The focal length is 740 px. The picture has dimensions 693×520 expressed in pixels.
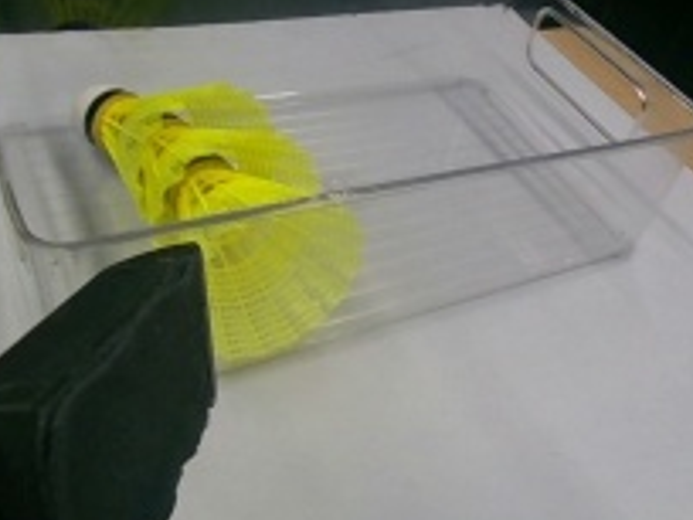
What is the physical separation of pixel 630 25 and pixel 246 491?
54.34 inches

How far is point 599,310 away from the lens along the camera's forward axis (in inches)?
12.22

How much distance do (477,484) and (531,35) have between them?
245 mm

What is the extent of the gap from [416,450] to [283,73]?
0.710 feet

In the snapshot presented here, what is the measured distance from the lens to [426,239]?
254 mm

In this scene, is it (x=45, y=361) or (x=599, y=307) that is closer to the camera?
(x=45, y=361)

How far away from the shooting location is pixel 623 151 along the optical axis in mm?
264

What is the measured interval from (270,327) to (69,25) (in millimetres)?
161

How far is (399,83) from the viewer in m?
0.413

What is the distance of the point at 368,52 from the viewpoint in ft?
1.289

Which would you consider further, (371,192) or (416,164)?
(416,164)

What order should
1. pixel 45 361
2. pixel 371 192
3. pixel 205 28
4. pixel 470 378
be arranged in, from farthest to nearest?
pixel 205 28
pixel 470 378
pixel 371 192
pixel 45 361

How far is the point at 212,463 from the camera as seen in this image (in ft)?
0.780

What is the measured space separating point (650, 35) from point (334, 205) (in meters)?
1.368

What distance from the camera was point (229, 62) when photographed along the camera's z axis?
36.8 cm

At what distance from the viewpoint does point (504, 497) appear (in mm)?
242

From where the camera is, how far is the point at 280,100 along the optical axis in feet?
1.254

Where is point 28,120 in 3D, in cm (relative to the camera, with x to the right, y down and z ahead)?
(-13.5, -6.0, 33.5)

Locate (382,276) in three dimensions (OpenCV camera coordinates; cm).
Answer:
(1.3, 0.6, 26.1)

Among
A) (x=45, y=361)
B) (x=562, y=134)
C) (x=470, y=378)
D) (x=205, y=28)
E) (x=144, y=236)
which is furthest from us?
(x=562, y=134)

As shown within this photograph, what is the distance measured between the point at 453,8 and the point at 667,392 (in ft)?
0.750

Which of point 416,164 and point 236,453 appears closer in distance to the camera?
point 236,453

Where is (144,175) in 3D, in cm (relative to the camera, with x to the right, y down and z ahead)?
(-7.0, -3.0, 27.2)
